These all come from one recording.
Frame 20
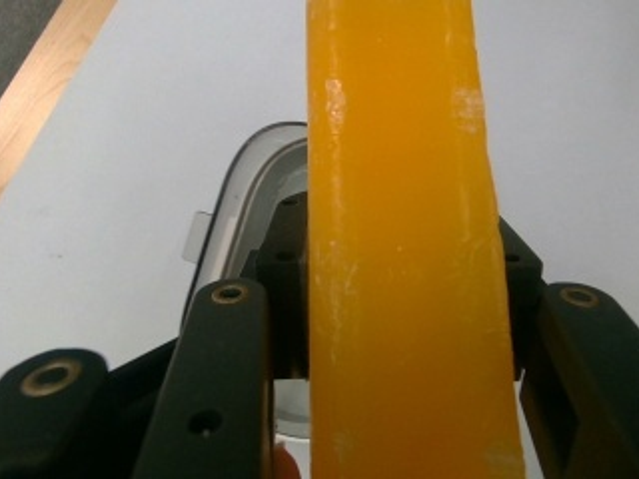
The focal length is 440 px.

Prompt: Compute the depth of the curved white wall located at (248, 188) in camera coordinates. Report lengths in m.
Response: 0.203 meters

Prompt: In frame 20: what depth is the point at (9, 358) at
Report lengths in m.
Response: 0.242 meters

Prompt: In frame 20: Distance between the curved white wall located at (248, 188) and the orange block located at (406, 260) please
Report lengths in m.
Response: 0.142 meters

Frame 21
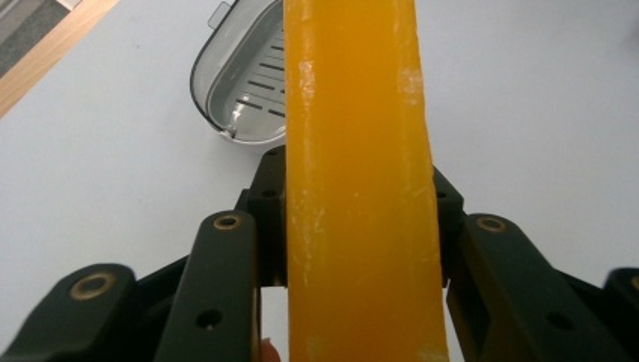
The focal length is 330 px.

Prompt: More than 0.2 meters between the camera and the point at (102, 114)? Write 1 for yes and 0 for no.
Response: 1

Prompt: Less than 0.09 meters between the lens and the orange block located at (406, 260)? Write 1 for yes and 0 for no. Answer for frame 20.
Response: 1

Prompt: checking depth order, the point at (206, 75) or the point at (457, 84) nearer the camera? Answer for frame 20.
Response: the point at (457, 84)

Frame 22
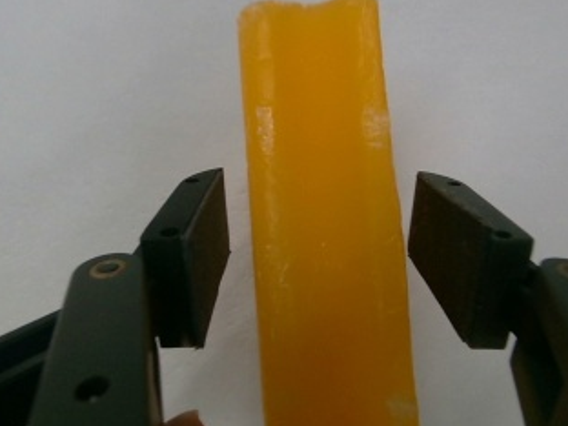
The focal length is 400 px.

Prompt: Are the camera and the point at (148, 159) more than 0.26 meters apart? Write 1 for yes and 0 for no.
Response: 0

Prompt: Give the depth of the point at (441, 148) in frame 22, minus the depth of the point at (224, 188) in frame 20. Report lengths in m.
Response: -0.036 meters

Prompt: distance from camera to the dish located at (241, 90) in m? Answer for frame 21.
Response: 0.231 meters

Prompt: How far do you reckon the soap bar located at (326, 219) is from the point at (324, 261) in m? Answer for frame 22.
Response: 0.008 meters

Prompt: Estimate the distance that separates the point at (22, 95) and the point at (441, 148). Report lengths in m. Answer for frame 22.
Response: 0.160 meters

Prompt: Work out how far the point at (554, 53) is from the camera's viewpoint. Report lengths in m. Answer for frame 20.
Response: 0.233 meters

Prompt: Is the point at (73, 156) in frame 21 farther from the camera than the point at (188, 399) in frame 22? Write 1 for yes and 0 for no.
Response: 1

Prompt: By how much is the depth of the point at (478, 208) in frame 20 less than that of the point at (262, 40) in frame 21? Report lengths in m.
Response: 0.175 meters

